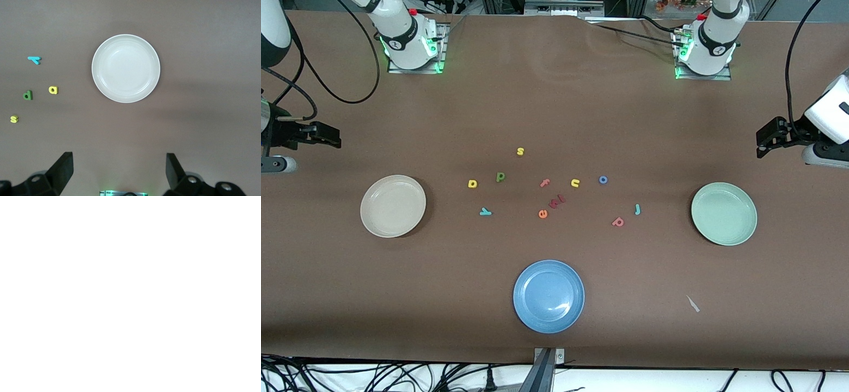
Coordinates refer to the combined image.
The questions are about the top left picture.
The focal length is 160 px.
more distant of point 237,173 / the beige plate at 125,68: Point 237,173.
nearer the camera, point 91,16 or point 21,146: Point 91,16.
distance from camera to point 157,175: 61 centimeters.
point 145,71 distance to camera: 48 centimeters.
straight-line distance the beige plate at 125,68 to point 91,16: 17 centimeters.
direct distance point 21,146–point 157,175: 52 centimeters.
